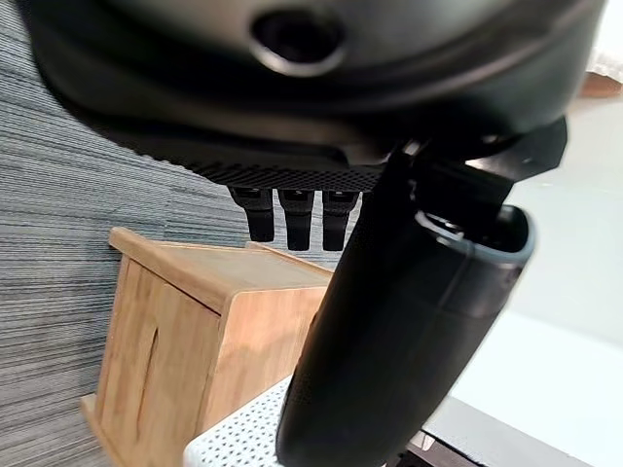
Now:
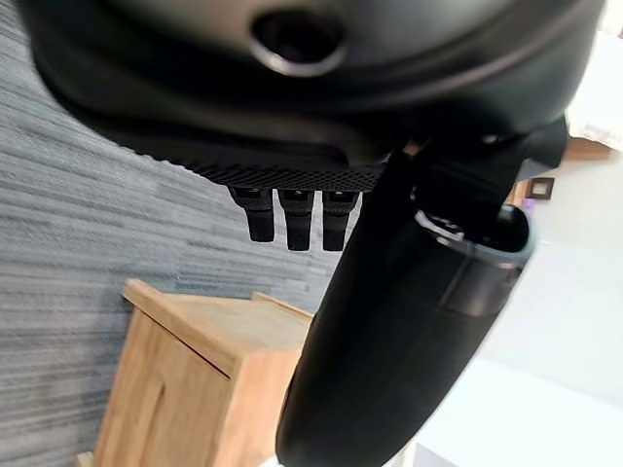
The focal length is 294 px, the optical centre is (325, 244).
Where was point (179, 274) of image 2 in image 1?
[166, 222]
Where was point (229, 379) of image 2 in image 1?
[220, 317]
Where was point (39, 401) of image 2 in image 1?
[35, 348]
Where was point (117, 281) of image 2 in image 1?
[100, 229]
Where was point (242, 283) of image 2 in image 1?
[234, 232]
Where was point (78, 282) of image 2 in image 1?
[59, 230]
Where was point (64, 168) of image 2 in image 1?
[28, 105]
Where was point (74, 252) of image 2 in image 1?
[51, 198]
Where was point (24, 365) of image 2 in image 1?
[15, 313]
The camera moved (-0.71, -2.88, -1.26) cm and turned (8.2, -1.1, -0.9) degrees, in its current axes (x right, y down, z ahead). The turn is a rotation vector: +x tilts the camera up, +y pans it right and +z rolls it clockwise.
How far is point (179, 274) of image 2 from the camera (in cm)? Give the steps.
In image 1: (166, 222)
Lens distortion: small
Without the rotation = (166, 222) rotated by (-8.2, 1.1, 0.9) degrees = (173, 262)
Parallax in y = 262 - 274 = -12 px
Pixels from centre = 262 - 244 = 18 px
Depth = (focal length · move down - pixels from centre · move ahead) / parallax = (294 · (-2.88) - 18 · (-1.26)) / (-12) = (-846.72 - (-22.68)) / (-12) = -824.04 / (-12) = 68.7 cm
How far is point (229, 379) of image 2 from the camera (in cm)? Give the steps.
In image 1: (220, 317)
Lens distortion: small
Without the rotation = (220, 317) rotated by (-8.2, 1.1, 0.9) degrees = (220, 361)
Parallax in y = 361 - 379 = -18 px
Pixels from centre = 361 - 244 = 117 px
Depth = (focal length · move down - pixels from centre · move ahead) / parallax = (294 · (-2.88) - 117 · (-1.26)) / (-18) = (-846.72 - (-147.42)) / (-18) = -699.3 / (-18) = 38.8 cm
